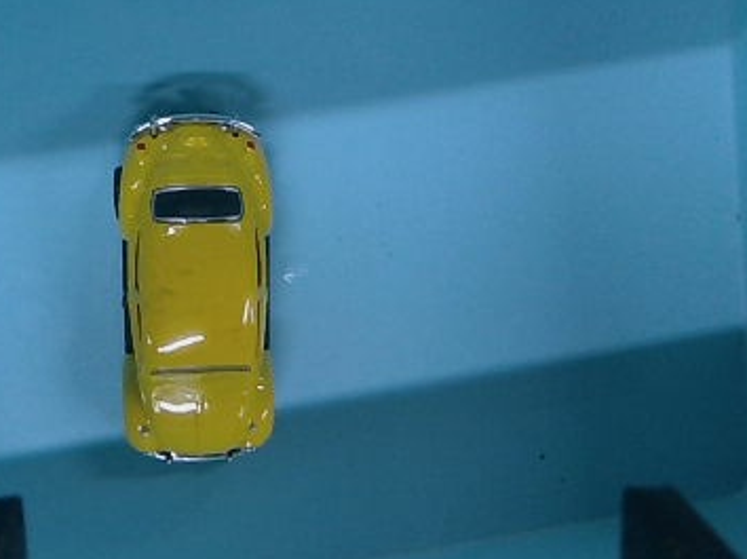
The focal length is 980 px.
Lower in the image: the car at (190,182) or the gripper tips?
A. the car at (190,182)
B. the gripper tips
B. the gripper tips
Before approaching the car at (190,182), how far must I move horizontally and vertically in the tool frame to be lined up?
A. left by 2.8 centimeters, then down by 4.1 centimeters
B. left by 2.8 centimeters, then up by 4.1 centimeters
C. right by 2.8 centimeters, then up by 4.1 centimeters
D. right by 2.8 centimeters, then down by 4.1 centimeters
B. left by 2.8 centimeters, then up by 4.1 centimeters
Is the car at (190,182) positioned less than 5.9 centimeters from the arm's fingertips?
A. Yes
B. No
B. No
